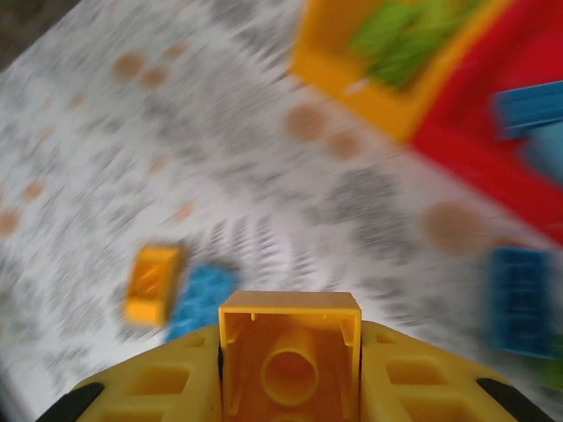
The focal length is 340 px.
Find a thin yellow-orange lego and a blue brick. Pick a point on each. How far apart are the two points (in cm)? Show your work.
Thin yellow-orange lego: at (153, 285), depth: about 25.5 cm
Blue brick: at (521, 309), depth: about 20.6 cm
Difference in the image plane: about 24.2 cm
Depth difference = 25.5 - 20.6 = 4.9 cm
Straight-line distance = sqrt(difference in the image plane^2 + depth difference^2) = sqrt(24.2^2 + 4.9^2) = 24.7 cm
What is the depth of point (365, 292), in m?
0.248
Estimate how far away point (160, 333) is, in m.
0.264
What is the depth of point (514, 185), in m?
0.216
